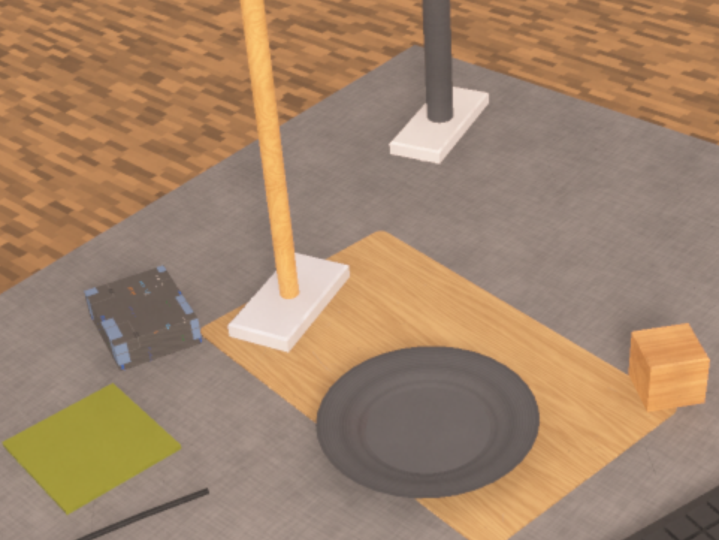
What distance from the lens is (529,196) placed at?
1.201m

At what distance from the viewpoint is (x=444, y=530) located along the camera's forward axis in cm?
87.9

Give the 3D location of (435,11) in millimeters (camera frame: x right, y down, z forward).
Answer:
(70, -238, 1217)

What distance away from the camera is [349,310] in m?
1.080

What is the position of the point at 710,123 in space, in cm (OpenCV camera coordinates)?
(69.6, -29.0, 259.7)

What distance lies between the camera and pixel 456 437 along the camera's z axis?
3.093ft

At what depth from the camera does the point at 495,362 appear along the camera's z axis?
98.9 centimetres

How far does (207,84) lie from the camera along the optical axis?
287.2 centimetres

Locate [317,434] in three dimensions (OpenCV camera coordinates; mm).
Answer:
(-30, 118, 939)

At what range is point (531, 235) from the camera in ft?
3.776

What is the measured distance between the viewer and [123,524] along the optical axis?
0.900 meters

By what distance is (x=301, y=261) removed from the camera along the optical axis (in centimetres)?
111.5
